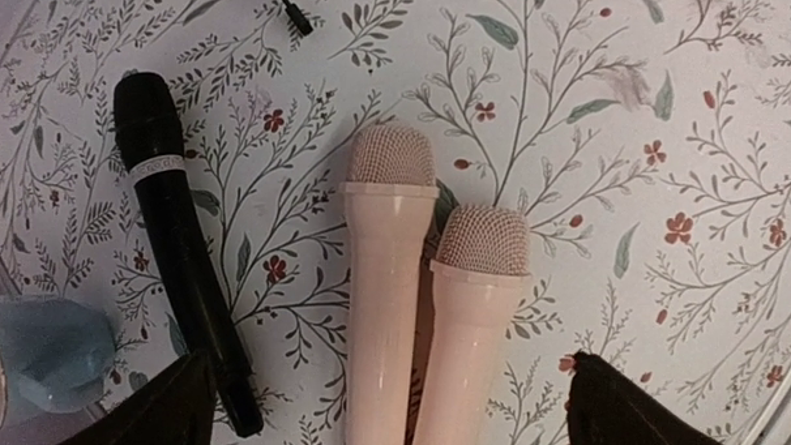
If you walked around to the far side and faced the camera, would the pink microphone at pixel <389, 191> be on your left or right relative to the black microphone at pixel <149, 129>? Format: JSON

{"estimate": "left"}

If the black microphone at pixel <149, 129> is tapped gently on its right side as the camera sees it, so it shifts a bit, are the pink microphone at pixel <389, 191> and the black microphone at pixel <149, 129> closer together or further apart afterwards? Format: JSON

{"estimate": "further apart"}

